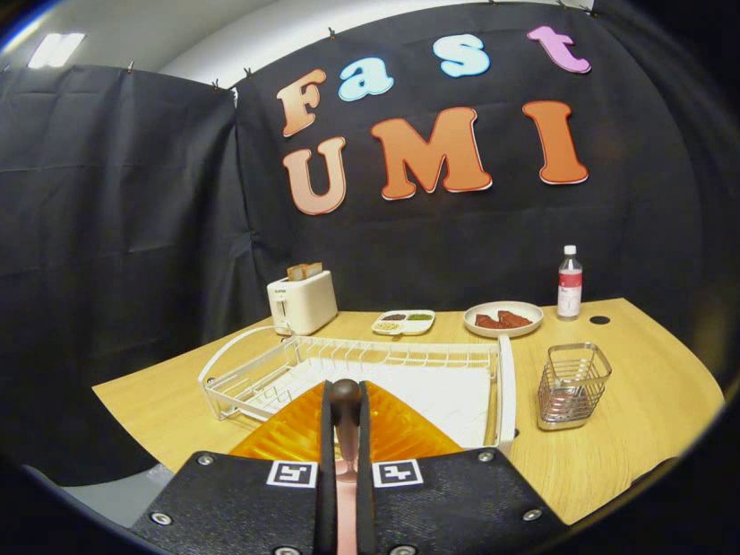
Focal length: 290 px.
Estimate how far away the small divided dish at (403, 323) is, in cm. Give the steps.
Actual size ≈ 15.5 cm
Opposite edges: (373, 323), (433, 323)
Size in the image = 433 - 373 = 60 px
Depth = focal length × actual size / size in the image = 290 × 15.5 / 60 = 74.9 cm
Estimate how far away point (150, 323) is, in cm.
90.1
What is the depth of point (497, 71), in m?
0.687
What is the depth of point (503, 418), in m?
0.183
